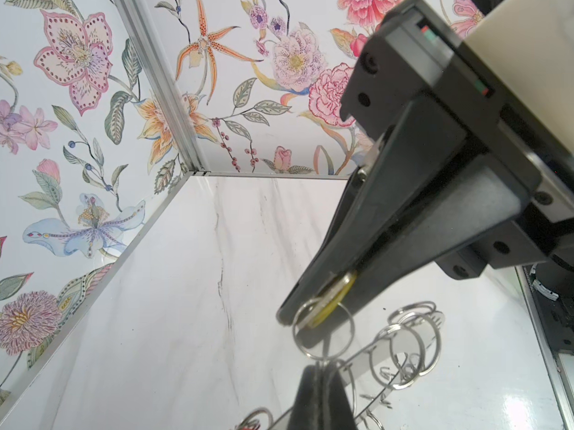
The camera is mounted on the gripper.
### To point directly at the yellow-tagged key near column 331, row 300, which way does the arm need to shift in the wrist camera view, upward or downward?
up

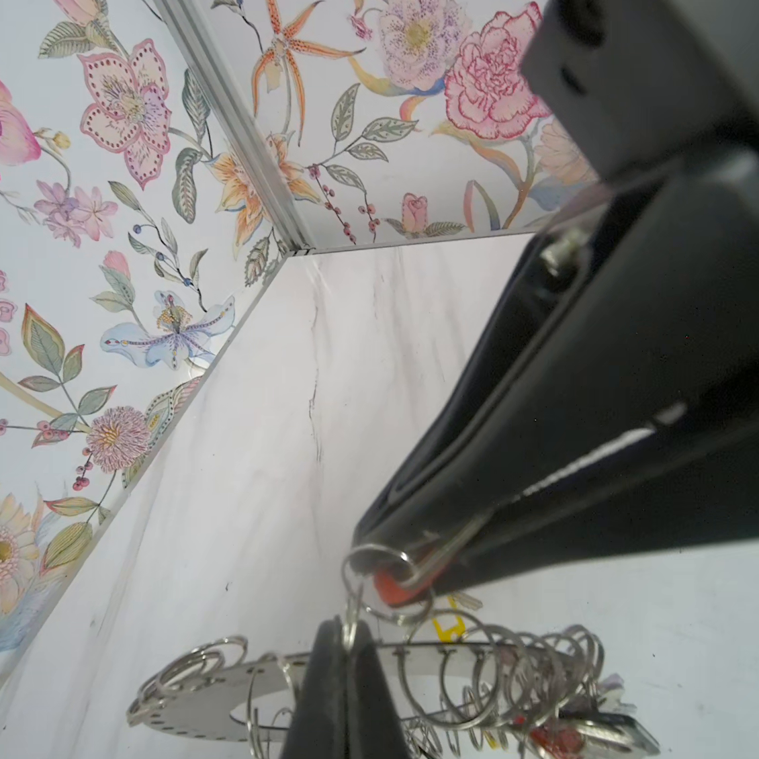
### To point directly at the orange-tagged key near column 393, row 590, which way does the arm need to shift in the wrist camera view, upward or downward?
up

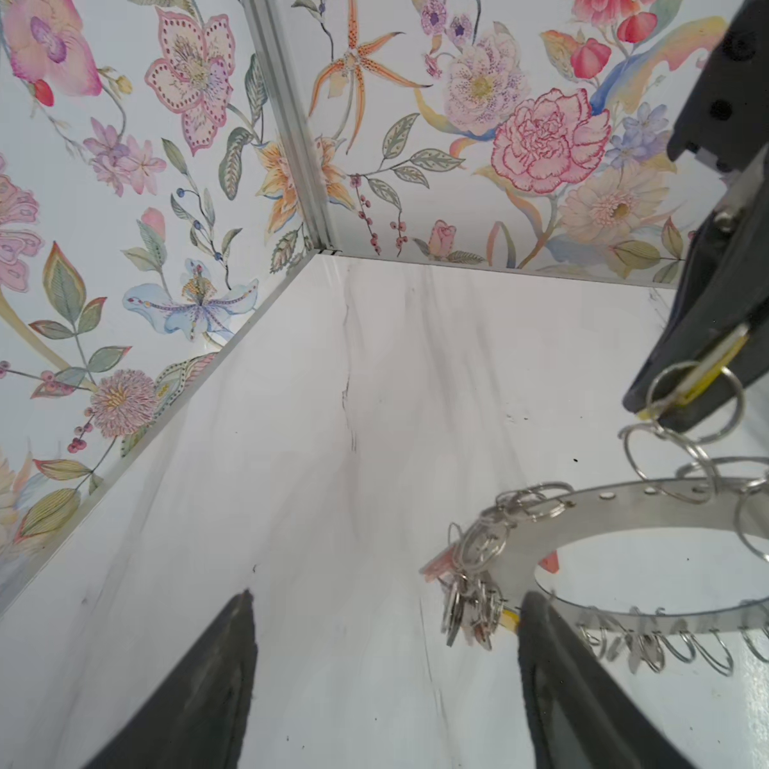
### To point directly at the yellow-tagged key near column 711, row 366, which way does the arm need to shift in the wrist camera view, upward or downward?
up

